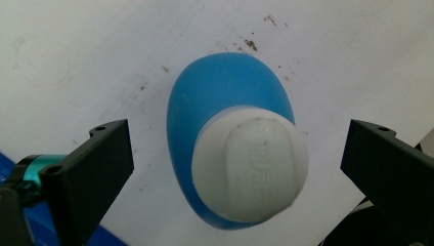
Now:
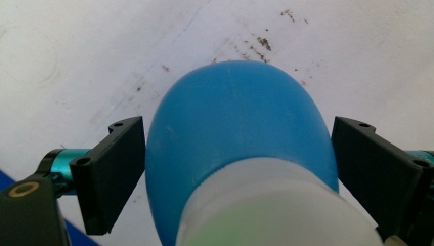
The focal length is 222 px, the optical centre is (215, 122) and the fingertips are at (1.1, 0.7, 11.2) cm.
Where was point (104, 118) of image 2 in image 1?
[112, 115]
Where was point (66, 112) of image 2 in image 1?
[77, 111]
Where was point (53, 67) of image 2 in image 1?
[66, 71]
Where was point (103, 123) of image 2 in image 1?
[111, 119]
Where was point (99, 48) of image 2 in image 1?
[106, 53]
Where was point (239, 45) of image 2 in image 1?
[229, 47]
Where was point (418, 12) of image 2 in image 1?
[380, 15]
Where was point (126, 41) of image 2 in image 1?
[130, 46]
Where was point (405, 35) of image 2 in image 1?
[371, 34]
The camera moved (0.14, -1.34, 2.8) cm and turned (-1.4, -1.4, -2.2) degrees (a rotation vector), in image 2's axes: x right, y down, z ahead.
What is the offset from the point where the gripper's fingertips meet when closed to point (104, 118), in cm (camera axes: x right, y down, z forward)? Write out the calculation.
Same point in image 1: (112, 115)
Lens distortion: small
Without the rotation = (112, 115) rotated by (1.4, 1.4, 2.2) degrees = (119, 106)
Parallax in x = 119 − 104 = 15 px
Pixels from centre = 119 − 215 = -96 px
Depth = (focal length × move right − pixels from centre × move ahead) ÷ parallax = (222 × 0.14 − (-96) × 2.8) ÷ 15 = (31.08 − (-268.8)) ÷ 15 = 299.88 ÷ 15 = 20.0 cm
Right of the camera = (x − centre x) × depth ÷ focal length = (104 − 215) × 20.0 ÷ 222 = -10.0 cm
Down from the camera = (y − centre y) × depth ÷ focal length = (118 − 122) × 20.0 ÷ 222 = -0.4 cm
From the fingertips = (right, down, depth) − fingertips = (-10.0, -0.4, 20.0) − (1.1, 0.7, 11.2) = (-11.1, -1.1, 8.8) cm
Between the fingers? no
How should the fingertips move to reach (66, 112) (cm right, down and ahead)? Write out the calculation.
Same point in image 1: (77, 111)
Lens distortion: small
Without the rotation = (77, 111) rotated by (1.4, 1.4, 2.2) degrees = (85, 101)
Parallax in x = 85 − 66 = 19 px
Pixels from centre = 85 − 215 = -130 px
Depth = (focal length × move right − pixels from centre × move ahead) ÷ parallax = (222 × 0.14 − (-130) × 2.8) ÷ 19 = (31.08 − (-364)) ÷ 19 = 395.08 ÷ 19 = 20.8 cm
Right of the camera ≈ -14.2 cm
Down from the camera ≈ -1.0 cm
From the fingertips = (right, down, depth) − fingertips = (-14.2, -1.0, 20.8) − (1.1, 0.7, 11.2) = (-15.3, -1.7, 9.6) cm
Between the fingers? no
